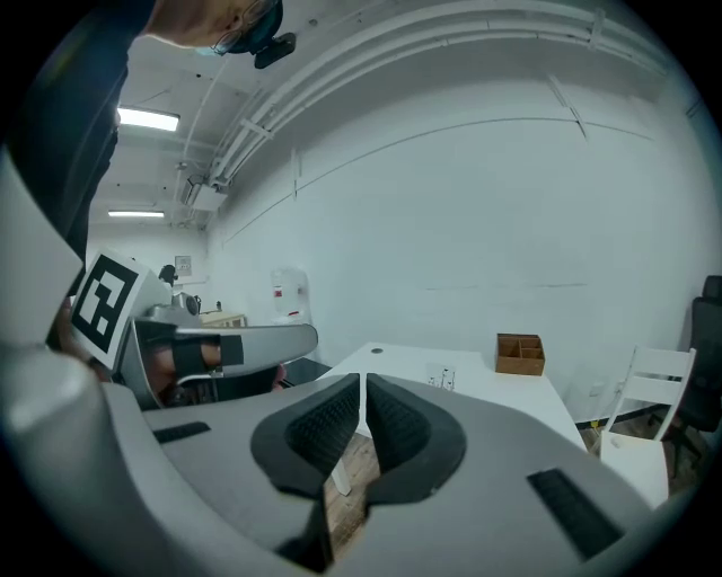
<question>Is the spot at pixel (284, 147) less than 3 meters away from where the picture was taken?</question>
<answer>yep</answer>
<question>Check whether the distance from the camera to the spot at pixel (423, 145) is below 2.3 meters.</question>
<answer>yep</answer>
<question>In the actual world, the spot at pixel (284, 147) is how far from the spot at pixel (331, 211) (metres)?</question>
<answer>1.43 meters</answer>
